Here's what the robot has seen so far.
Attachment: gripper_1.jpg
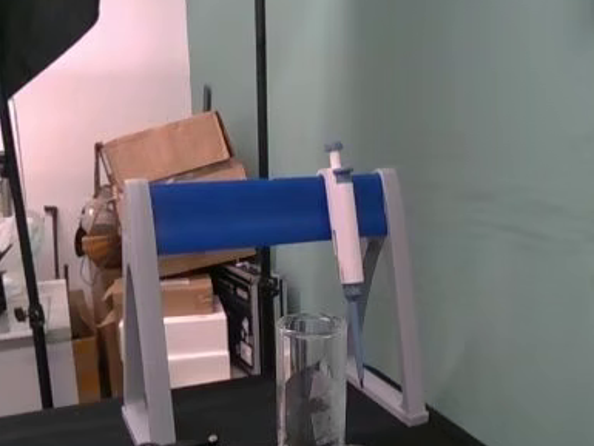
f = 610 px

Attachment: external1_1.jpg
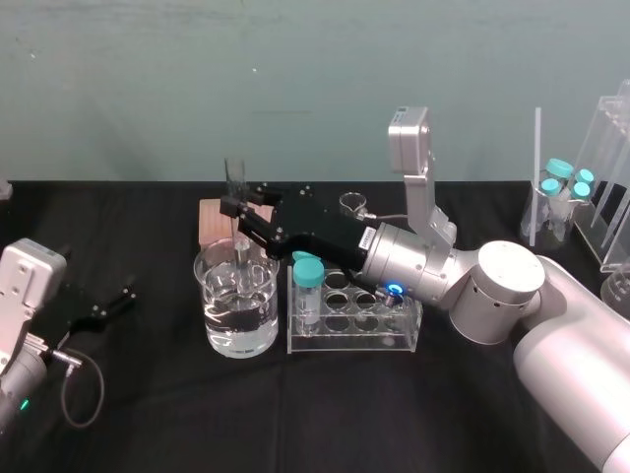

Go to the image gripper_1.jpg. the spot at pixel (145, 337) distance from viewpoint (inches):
21.3
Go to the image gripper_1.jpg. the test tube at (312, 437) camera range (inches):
5.7
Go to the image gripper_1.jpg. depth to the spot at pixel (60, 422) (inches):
26.5
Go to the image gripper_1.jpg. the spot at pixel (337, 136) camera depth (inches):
57.8
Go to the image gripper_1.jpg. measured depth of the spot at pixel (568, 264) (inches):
34.1
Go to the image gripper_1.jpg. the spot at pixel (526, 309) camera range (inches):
37.3
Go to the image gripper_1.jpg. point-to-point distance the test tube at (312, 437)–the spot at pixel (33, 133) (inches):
105.0
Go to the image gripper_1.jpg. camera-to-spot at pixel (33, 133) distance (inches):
99.6
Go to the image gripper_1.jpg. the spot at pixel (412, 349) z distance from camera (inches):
26.5
